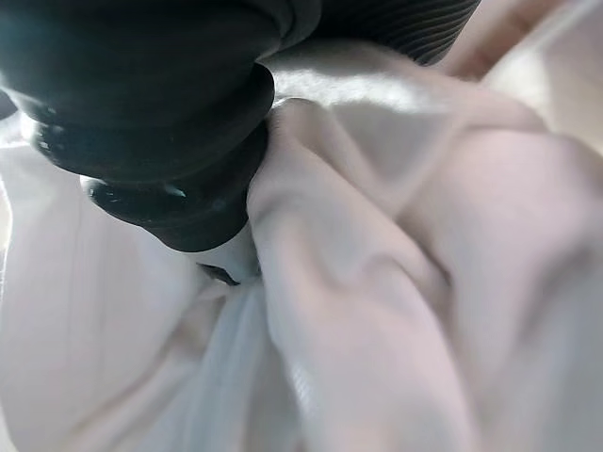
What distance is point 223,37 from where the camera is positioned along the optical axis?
2.05 inches

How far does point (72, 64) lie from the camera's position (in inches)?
1.88

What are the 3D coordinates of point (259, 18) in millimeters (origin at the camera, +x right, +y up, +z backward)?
(-5, 39, -53)

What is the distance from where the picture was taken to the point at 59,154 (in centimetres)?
6.6

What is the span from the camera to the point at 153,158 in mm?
66

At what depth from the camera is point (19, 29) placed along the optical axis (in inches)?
1.74

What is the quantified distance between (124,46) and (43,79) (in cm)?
1.6

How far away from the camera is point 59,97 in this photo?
5.3cm

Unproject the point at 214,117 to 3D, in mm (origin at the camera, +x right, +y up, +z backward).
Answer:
(-16, 27, -65)

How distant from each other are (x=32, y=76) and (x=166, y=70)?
0.86 inches

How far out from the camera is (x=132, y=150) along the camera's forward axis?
6.4 cm

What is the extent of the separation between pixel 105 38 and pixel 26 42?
0.01 metres

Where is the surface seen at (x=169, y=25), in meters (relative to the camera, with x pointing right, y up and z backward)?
(-0.019, 0.034, -0.047)

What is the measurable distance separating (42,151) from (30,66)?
0.077ft

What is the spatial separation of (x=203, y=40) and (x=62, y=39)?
0.02 meters

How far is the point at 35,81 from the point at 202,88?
0.091 feet

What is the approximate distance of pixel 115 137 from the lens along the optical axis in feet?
0.20

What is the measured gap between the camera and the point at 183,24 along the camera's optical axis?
0.05 m
